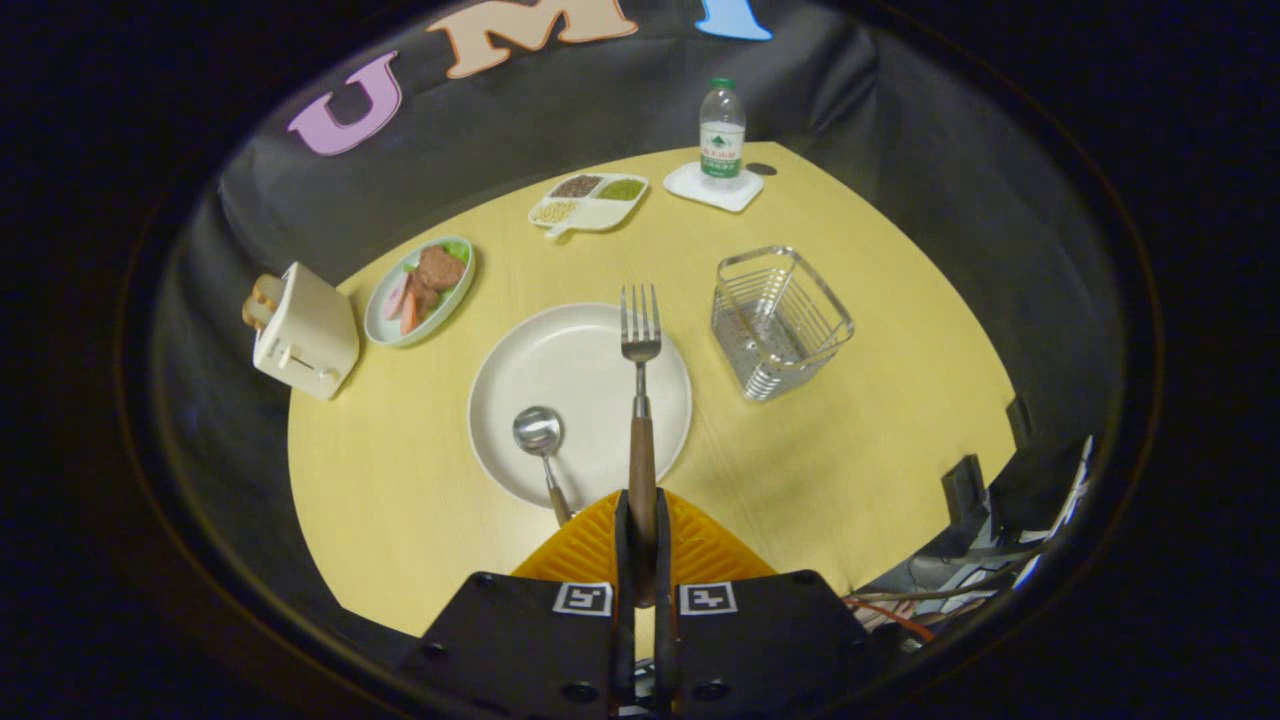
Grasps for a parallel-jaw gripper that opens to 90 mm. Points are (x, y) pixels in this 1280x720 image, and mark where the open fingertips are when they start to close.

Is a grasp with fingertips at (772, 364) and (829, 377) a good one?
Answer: No

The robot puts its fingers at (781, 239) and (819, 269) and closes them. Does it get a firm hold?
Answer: No

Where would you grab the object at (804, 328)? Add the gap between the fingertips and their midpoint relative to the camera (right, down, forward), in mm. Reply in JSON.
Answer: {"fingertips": [[709, 302], [797, 273]], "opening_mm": 90, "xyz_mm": [89, -80, 247]}

